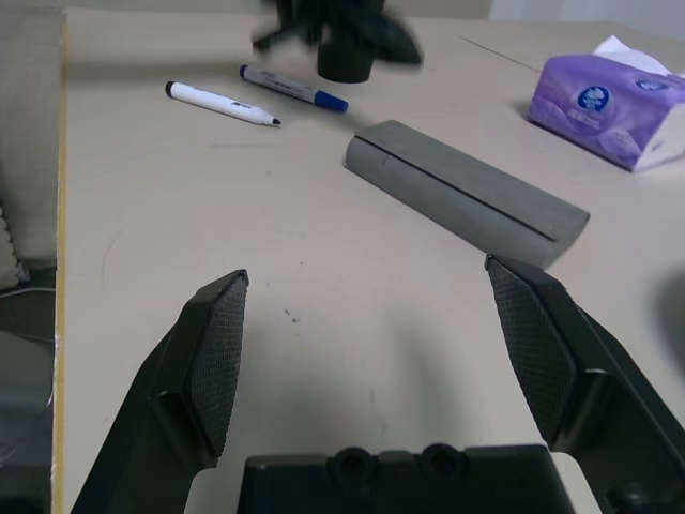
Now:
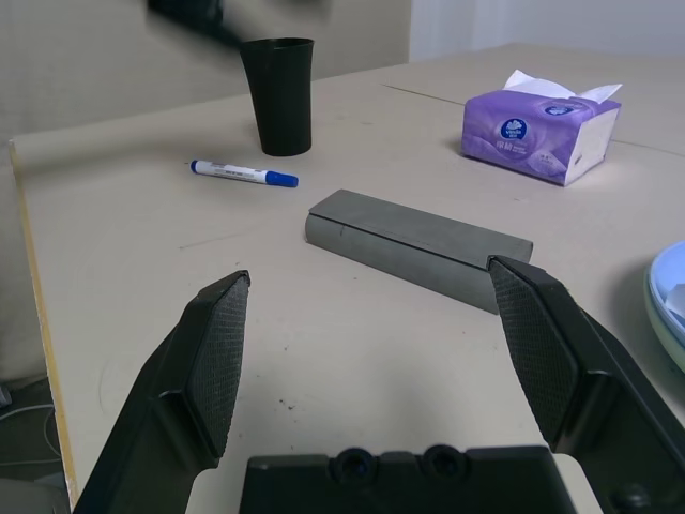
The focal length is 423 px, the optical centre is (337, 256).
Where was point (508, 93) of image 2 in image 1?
[597, 59]
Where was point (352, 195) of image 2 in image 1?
[403, 128]
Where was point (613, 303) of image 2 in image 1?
[661, 300]
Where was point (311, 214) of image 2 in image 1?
[357, 137]
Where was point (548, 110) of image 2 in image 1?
[639, 83]
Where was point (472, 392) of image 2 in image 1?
[489, 349]
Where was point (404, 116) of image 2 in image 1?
[472, 69]
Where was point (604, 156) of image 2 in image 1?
[682, 152]
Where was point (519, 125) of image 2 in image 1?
[601, 95]
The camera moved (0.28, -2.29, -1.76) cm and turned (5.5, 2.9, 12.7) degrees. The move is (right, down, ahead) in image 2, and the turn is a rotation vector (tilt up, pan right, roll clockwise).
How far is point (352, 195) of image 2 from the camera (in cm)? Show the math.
Match in image 1: (403, 128)
Lens distortion: small
Corrected for the turn = (403, 128) rotated by (-5.5, -2.9, -12.7) degrees = (356, 163)
Shift in y = 163 - 195 = -32 px
Pixels from centre = 163 - 256 = -93 px
Depth = (focal length * move down - pixels from centre * move ahead) / shift = (423 * (-2.29) - (-93) * (-1.76)) / (-32) = (-968.67 - 163.68) / (-32) = -1132.35 / (-32) = 35.4 cm
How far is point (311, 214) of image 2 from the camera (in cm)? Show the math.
Match in image 1: (357, 137)
Lens distortion: small
Corrected for the turn = (357, 137) rotated by (-5.5, -2.9, -12.7) degrees = (314, 180)
Shift in y = 180 - 214 = -34 px
Pixels from centre = 180 - 256 = -76 px
Depth = (focal length * move down - pixels from centre * move ahead) / shift = (423 * (-2.29) - (-76) * (-1.76)) / (-34) = (-968.67 - 133.76) / (-34) = -1102.43 / (-34) = 32.4 cm
